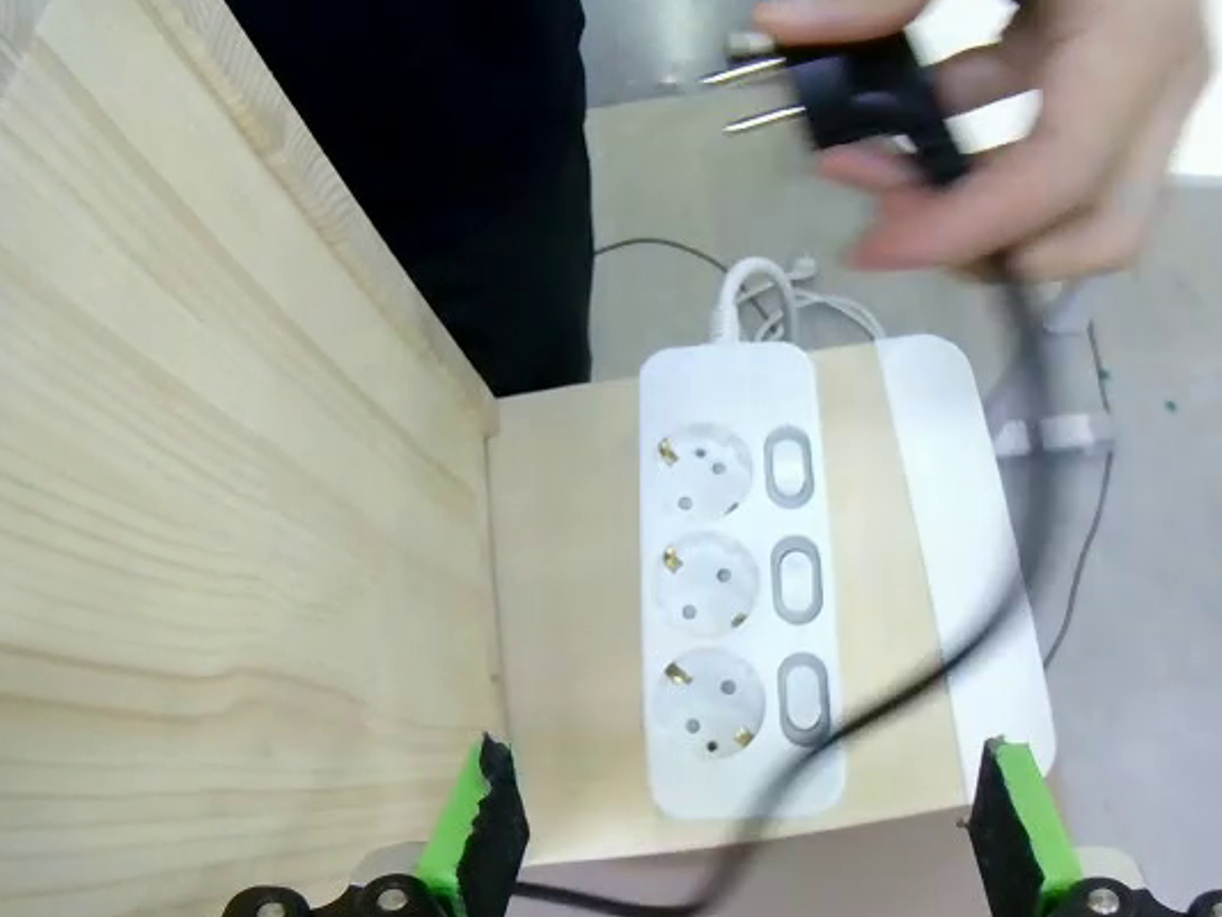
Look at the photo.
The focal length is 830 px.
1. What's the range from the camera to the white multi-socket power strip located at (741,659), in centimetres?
Approximately 28.1 centimetres
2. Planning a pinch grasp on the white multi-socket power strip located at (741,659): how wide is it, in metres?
Approximately 0.067 metres
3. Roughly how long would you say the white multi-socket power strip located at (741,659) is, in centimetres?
Approximately 16.8 centimetres
